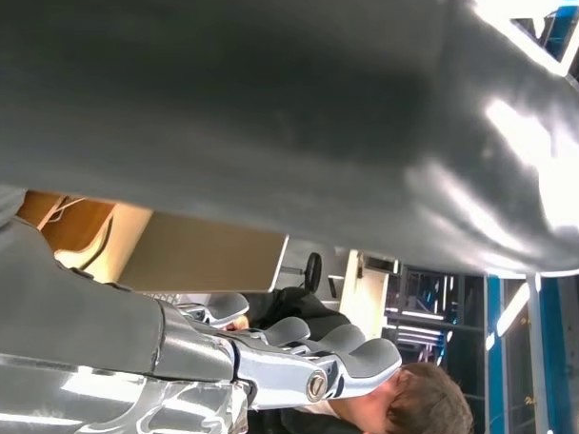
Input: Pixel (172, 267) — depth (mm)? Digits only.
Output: 486
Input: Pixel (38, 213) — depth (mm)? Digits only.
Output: 282
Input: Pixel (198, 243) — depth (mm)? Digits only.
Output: 492
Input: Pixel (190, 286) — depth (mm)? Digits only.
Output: 454
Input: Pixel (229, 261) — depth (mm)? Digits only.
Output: 445
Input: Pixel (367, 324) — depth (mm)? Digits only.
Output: 2911
